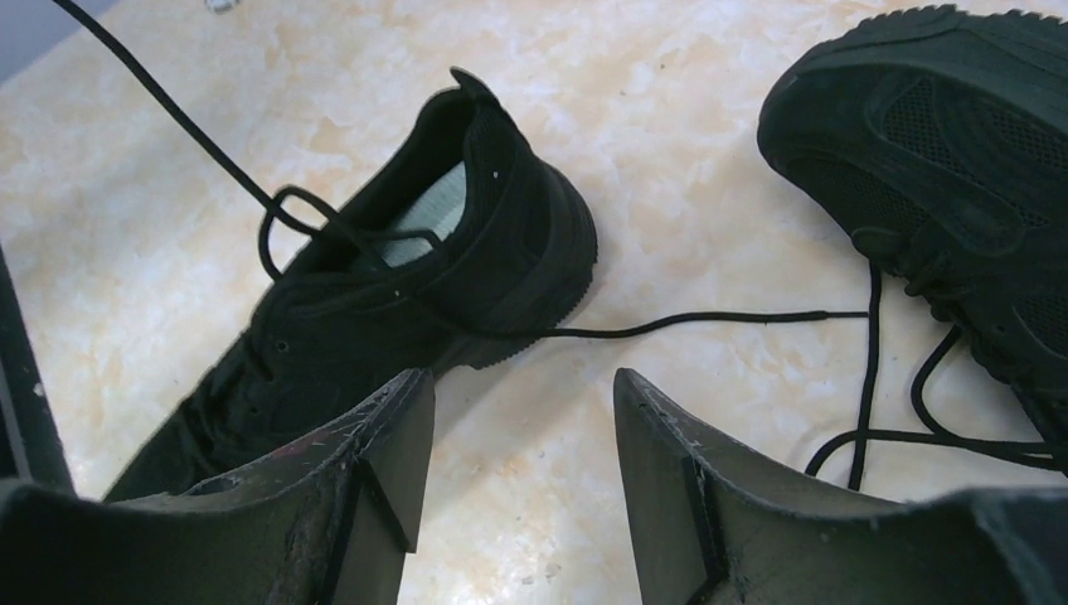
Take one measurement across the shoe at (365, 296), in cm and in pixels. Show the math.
Physical size ≈ 22.3 cm
Edge pixels: (128, 466), (550, 165)
Size in the image = sqrt((550 - 128)^2 + (466 - 165)^2) = 518 px
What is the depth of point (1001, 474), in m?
0.216
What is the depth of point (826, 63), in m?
0.202
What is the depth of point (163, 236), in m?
0.375
